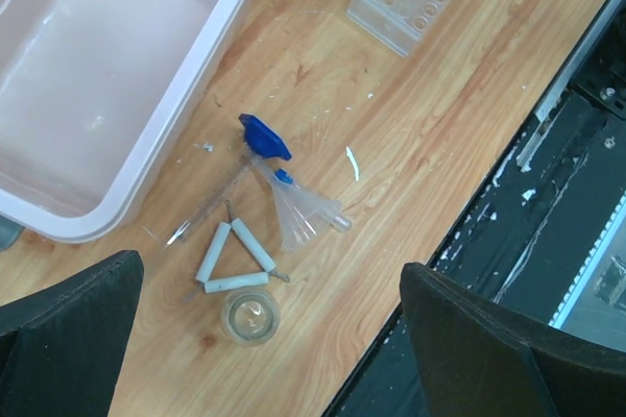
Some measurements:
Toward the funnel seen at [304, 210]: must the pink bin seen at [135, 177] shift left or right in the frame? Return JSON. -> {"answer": "right"}
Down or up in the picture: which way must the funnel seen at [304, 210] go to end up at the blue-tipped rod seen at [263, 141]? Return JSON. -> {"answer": "up"}
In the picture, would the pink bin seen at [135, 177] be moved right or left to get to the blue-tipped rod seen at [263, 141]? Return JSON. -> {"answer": "right"}
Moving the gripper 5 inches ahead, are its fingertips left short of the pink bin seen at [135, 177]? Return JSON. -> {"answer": false}
